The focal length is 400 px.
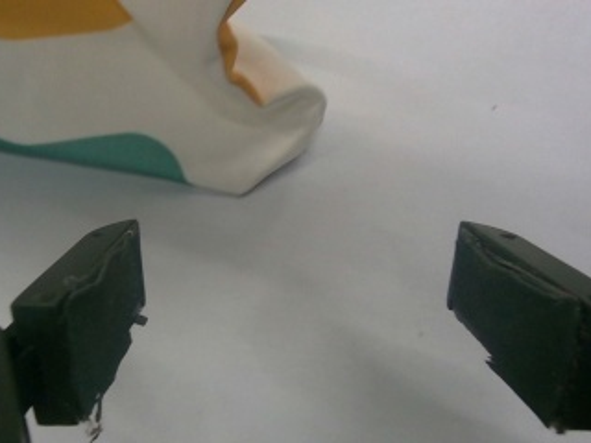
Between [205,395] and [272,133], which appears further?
[272,133]

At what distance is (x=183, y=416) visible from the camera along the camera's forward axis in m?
0.12

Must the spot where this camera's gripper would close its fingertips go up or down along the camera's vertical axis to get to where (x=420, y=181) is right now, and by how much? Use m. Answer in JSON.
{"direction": "up", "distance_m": 0.024}

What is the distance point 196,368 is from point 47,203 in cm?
10.8

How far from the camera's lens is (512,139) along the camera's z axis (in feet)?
0.65

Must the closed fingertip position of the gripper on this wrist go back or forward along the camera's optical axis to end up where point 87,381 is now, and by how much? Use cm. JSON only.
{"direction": "back", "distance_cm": 4.6}

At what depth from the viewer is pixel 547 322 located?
0.07 meters

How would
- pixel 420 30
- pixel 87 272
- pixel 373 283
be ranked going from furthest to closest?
pixel 420 30
pixel 373 283
pixel 87 272

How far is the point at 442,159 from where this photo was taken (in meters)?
0.19

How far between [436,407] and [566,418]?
0.06 metres

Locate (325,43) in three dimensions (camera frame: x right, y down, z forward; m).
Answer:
(0.019, -0.112, 0.254)

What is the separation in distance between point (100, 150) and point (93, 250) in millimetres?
112

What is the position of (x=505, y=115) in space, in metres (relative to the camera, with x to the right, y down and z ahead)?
(0.104, -0.053, 0.208)

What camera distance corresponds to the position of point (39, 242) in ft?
0.53

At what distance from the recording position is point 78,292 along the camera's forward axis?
6.5cm

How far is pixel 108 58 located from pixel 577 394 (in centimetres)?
17.4

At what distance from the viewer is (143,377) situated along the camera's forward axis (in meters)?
0.13

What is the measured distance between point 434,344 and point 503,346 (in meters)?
0.06

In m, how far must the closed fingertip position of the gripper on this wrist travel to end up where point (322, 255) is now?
0.05

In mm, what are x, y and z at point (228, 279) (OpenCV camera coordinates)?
(-26, 22, 152)

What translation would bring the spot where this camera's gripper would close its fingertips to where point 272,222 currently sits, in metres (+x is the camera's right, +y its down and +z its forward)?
(-0.009, -0.006, 0.056)

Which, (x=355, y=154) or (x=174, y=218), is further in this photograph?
(x=355, y=154)

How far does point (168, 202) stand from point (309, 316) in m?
0.08

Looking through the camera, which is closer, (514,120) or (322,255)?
(322,255)

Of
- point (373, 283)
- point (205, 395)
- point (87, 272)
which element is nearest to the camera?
point (87, 272)

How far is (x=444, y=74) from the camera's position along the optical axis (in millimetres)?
230

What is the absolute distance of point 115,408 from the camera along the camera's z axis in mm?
124
